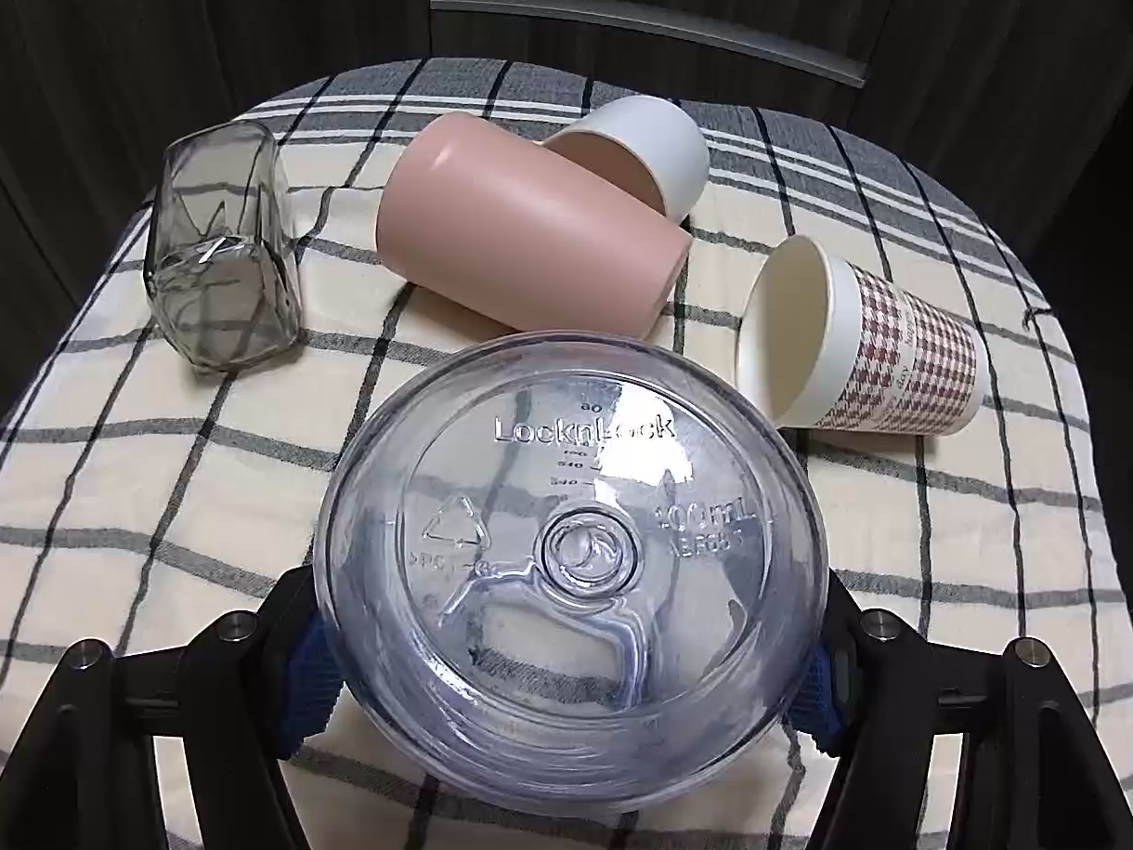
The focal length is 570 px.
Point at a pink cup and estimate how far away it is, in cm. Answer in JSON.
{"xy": [488, 220], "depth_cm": 19.3}
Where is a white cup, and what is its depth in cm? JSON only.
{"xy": [839, 346], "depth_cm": 16.9}
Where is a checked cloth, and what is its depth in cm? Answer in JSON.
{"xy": [137, 502], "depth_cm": 17.3}
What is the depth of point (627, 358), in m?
0.081
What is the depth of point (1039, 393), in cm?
24.1
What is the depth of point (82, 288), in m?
0.572
